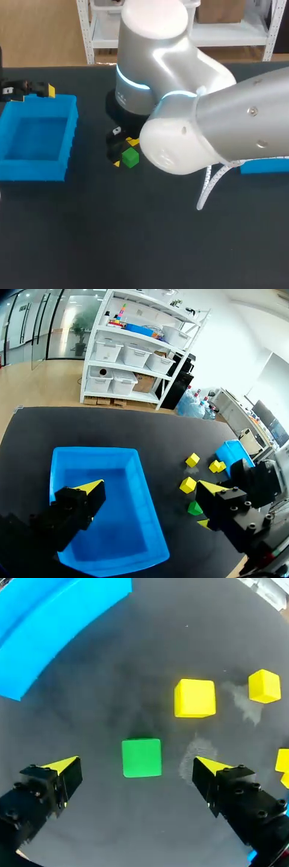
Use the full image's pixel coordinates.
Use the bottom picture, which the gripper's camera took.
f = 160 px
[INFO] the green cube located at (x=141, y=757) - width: 3 centimeters
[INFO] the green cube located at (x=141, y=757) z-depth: 11 centimeters
